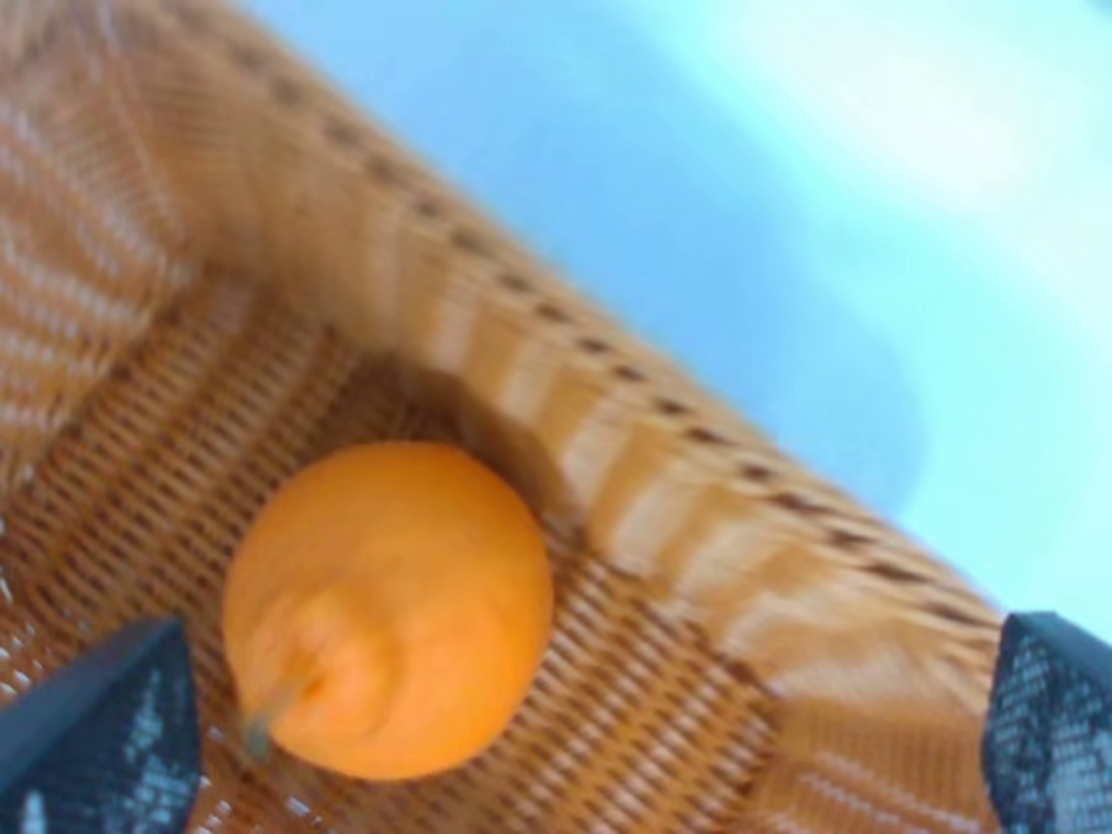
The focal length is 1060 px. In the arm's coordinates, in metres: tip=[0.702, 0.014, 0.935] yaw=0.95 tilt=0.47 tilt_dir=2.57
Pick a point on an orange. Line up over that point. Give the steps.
Orange: at (391, 607)
Going straight down, the gripper lands at: (562, 572)
Gap right in the image ≈ -0.039 m
Gap up in the image ≈ -0.004 m
Image right, in the arm's axes = (cos(yaw), sin(yaw)) = (cos(0.95), sin(0.95)) = (0.582, 0.813)
Image up, in the arm's axes = (-sin(yaw), cos(yaw)) = (-0.813, 0.582)
Move = gap right × image right + gap up × image up = -0.039 × (0.582, 0.813) + (-0.004) × (-0.813, 0.582) = (-0.019, -0.034) m
Target = tip + move = (0.702, 0.014) + (-0.019, -0.034) = (0.683, -0.020) m
Distance to move = √((-0.019)² + (-0.034)²) = 0.039 m
Lined up before the move (within 0.02 m)? 0.039 ≥ 0.02, so no
